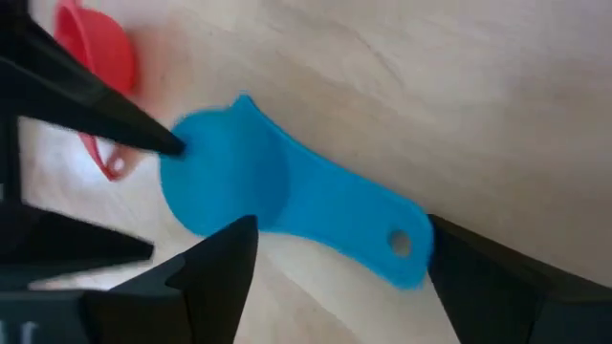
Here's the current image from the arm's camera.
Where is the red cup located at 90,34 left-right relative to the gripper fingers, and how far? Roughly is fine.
5 in to the left.
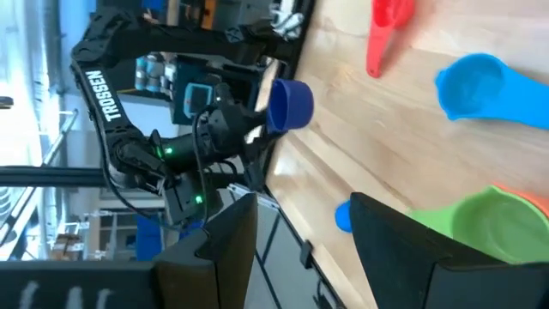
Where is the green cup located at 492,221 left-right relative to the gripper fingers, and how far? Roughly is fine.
8 in to the right.
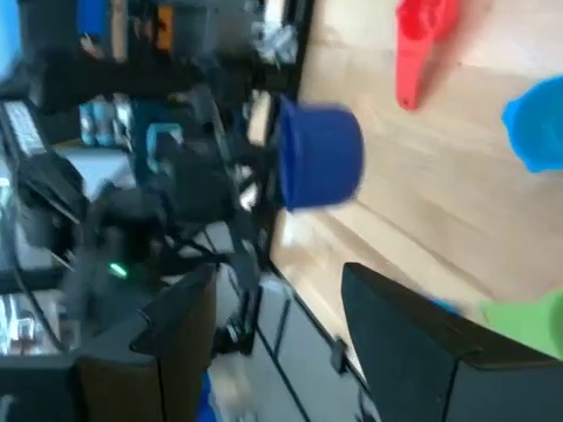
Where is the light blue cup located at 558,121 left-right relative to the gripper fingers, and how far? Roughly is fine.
9 in to the right.
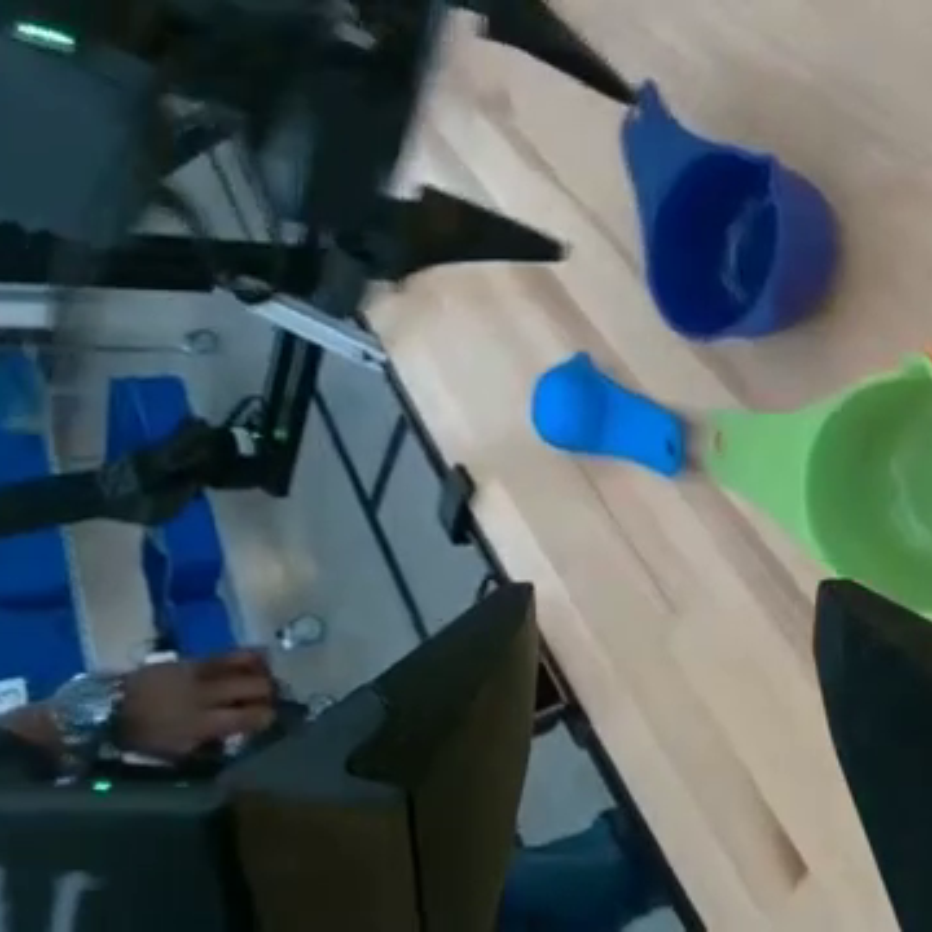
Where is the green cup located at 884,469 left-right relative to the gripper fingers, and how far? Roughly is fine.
4 in to the right.
